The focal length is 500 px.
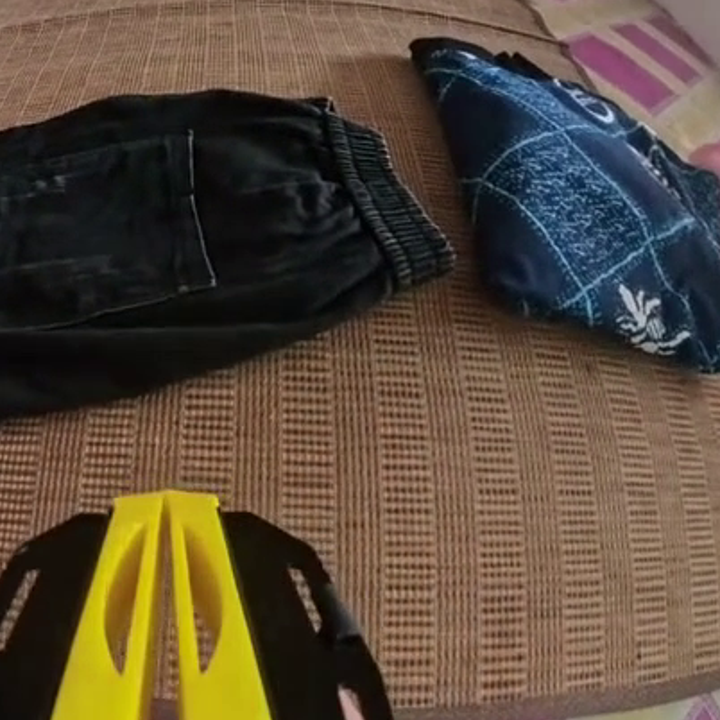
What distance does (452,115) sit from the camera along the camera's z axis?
430mm

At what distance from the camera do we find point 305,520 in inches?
10.88

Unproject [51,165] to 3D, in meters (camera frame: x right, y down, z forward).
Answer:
(-0.221, -0.166, 0.337)

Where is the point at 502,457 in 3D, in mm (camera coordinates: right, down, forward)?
(93, 57, 325)

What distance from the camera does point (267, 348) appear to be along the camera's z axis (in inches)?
12.07

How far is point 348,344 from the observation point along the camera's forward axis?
0.34 meters

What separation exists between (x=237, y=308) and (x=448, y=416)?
0.15 meters

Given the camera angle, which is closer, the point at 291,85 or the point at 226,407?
the point at 226,407

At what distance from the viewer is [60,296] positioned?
286 mm

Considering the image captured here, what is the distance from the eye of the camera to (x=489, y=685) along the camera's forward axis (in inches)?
10.24

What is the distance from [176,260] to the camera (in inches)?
12.23

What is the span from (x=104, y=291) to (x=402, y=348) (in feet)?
0.64

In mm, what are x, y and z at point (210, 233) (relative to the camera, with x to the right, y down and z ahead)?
(-92, -85, 323)

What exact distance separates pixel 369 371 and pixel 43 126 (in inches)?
13.07

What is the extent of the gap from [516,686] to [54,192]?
1.491ft

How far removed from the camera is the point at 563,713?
10.46 inches

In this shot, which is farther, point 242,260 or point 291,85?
point 291,85

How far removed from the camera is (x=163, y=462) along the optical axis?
0.888ft

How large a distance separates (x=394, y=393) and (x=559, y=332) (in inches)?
5.81

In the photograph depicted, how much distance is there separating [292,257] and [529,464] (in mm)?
197
